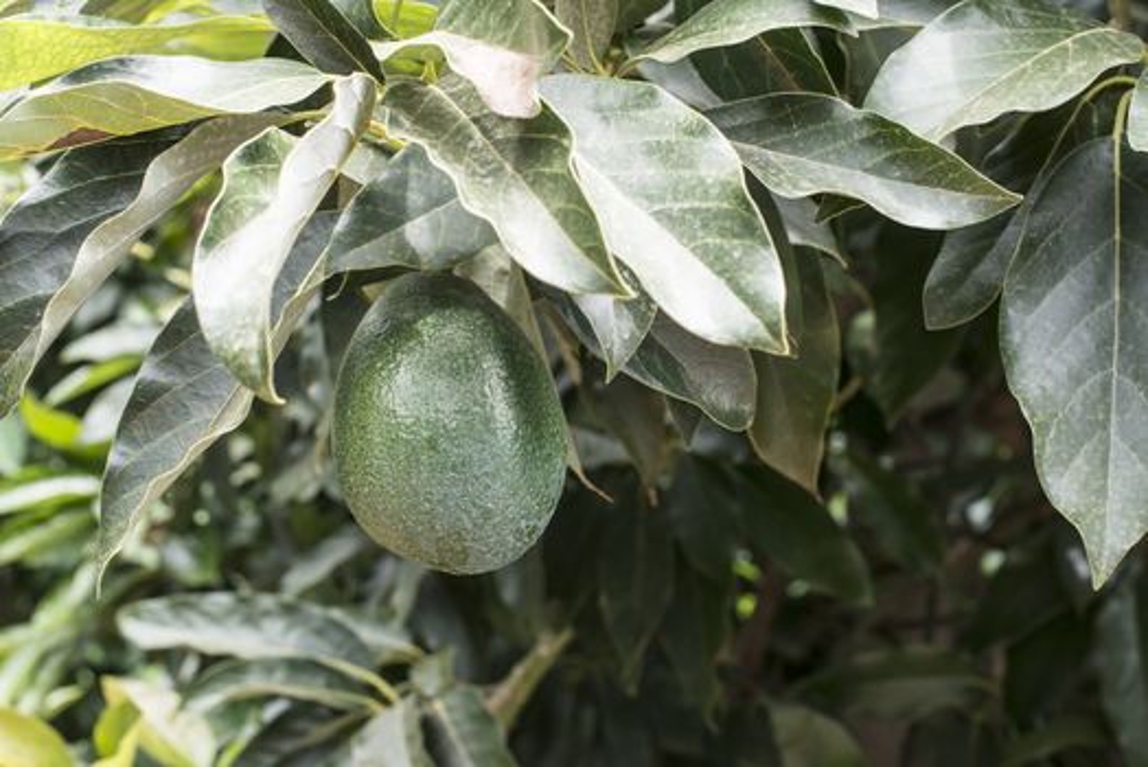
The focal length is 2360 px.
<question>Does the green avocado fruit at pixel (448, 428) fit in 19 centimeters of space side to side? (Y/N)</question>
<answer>Y</answer>
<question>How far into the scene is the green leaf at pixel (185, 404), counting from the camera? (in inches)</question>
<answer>34.7</answer>
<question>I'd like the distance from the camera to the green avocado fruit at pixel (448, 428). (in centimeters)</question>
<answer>83.3</answer>
